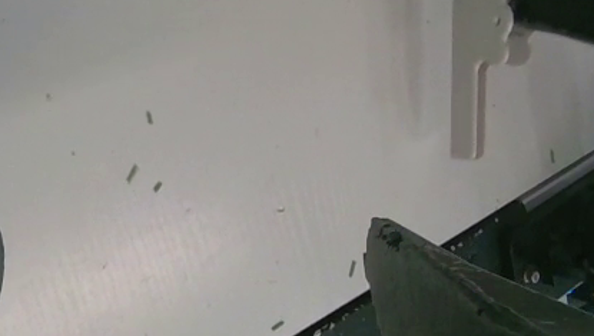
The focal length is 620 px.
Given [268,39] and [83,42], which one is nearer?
[83,42]

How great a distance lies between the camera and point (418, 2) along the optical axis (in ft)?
1.258

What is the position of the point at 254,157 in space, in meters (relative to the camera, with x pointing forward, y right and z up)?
(0.314, -0.023, 0.005)

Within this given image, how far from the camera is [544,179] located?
1.597ft

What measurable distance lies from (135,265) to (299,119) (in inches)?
4.62

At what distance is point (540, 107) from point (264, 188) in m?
0.250

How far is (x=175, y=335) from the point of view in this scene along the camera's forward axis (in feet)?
0.959

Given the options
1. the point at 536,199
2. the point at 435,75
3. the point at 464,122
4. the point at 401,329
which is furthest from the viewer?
the point at 536,199

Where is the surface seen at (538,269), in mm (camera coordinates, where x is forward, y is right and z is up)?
(467, 166, -71)

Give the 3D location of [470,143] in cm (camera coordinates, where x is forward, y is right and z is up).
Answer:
(36.7, 9.5, 1.4)

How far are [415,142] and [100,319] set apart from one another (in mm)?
219

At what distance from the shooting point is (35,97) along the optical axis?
239 millimetres

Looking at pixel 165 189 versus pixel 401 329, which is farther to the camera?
pixel 165 189

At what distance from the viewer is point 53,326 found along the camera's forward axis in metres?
0.252

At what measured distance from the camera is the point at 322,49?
0.338 metres

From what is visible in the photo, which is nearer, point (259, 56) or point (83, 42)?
point (83, 42)

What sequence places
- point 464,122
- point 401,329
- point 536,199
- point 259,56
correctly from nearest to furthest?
point 401,329 < point 259,56 < point 464,122 < point 536,199

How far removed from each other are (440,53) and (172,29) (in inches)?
7.41

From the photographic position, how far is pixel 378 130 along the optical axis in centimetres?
37.1

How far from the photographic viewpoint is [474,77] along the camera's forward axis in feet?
1.174

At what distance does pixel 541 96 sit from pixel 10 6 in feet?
1.234

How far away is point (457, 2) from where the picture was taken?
0.360 metres

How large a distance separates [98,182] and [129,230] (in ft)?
0.091
